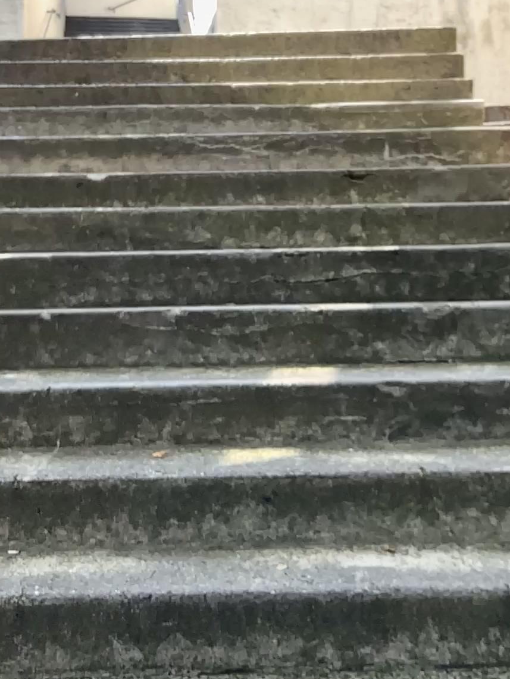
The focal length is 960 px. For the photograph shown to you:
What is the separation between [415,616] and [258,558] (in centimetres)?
33

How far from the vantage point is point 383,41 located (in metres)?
4.78

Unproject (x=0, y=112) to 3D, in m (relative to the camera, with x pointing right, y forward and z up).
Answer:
(-1.11, 4.21, 0.99)

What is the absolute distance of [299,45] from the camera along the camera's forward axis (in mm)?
4832

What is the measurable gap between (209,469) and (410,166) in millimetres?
1848

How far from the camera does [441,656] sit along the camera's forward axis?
1714 millimetres

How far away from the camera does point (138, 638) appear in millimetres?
1766

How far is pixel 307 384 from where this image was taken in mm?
2477

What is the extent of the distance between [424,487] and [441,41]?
3.28 meters

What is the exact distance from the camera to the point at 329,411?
2.38m

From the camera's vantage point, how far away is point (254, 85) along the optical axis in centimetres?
443

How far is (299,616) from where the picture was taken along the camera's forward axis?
1777 millimetres

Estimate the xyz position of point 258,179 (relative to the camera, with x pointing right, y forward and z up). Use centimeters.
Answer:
(1, 352, 59)

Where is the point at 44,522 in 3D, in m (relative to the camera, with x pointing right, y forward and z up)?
(-0.45, 2.07, -0.39)

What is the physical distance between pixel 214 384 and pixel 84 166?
1.52 meters

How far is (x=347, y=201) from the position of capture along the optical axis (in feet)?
10.9

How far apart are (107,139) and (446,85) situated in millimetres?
1646
